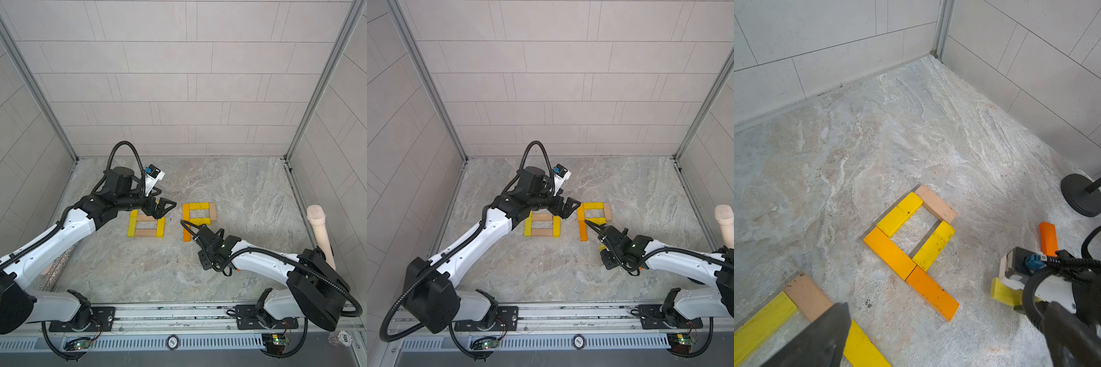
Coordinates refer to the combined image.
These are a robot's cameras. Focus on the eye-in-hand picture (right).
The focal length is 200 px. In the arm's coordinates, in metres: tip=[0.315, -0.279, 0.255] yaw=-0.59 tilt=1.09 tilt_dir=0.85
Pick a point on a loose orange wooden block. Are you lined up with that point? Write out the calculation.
Loose orange wooden block: pixel (1048, 238)
Spot straight below the gripper: (903, 331)
Error right in the picture ≈ 0.276 m
Error up in the picture ≈ 0.151 m
Picture right, in the arm's axes = (cos(yaw), sin(yaw)) = (cos(-0.59), sin(-0.59)) = (0.831, -0.556)
Picture up, in the arm's axes = (-sin(yaw), cos(yaw)) = (0.556, 0.831)
Move = error right * picture right + error up * picture up = 0.276 * (0.831, -0.556) + 0.151 * (0.556, 0.831) = (0.313, -0.028) m
Target = tip + move = (0.315, -0.279) + (0.313, -0.028) = (0.628, -0.307) m
Length of the move = sqrt(0.313^2 + (-0.028)^2) = 0.314 m
Lined up (within 0.02 m)? 0.314 >= 0.02, so no
